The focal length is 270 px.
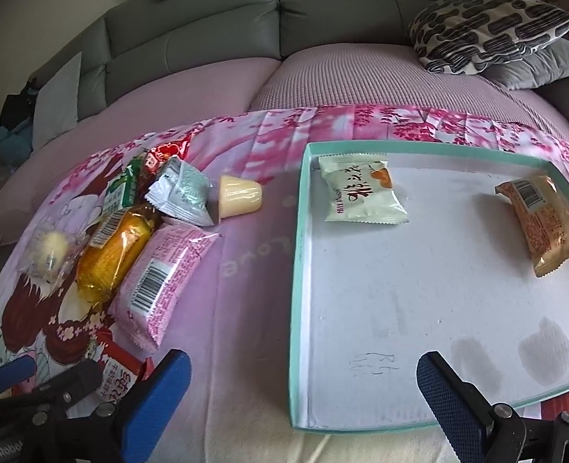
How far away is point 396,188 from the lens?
22.8cm

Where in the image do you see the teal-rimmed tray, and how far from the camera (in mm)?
[299,269], 163 mm

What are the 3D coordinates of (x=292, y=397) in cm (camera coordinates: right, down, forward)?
(0.3, 7.6, 11.0)

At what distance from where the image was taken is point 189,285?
0.658 feet

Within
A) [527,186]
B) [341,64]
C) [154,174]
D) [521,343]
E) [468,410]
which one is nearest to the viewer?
[468,410]

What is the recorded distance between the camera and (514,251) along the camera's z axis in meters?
0.163

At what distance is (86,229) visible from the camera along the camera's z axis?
28.0 cm

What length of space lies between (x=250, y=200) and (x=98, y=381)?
0.181 m

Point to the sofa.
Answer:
(208, 38)

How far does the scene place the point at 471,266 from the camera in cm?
16.4

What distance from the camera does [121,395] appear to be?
0.128m

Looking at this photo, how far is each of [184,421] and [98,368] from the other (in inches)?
2.50

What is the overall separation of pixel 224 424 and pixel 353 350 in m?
0.090

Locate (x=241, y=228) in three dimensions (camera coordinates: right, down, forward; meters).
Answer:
(-0.037, -0.003, 0.229)

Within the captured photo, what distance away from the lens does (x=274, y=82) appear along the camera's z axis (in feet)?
1.689

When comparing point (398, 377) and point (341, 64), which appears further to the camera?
point (341, 64)

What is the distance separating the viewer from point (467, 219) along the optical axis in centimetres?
19.2

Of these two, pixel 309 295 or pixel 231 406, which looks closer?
pixel 231 406

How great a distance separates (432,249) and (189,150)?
31.1 centimetres
